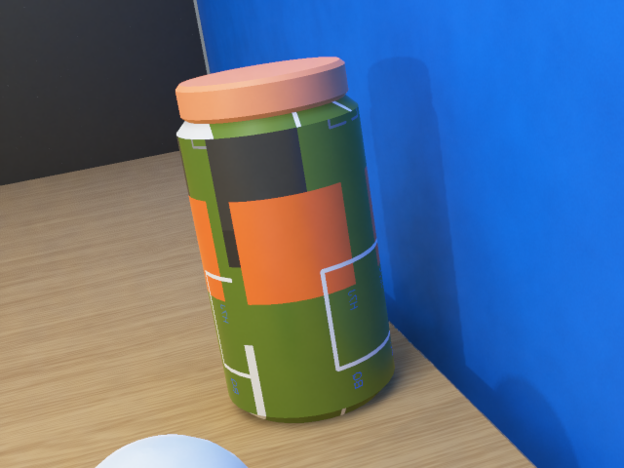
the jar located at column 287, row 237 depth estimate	13.1 inches
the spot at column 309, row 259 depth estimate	13.3 inches
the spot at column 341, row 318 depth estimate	13.7 inches
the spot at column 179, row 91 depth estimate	13.4 inches
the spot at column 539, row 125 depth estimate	11.3 inches
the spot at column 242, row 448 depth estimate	13.8 inches
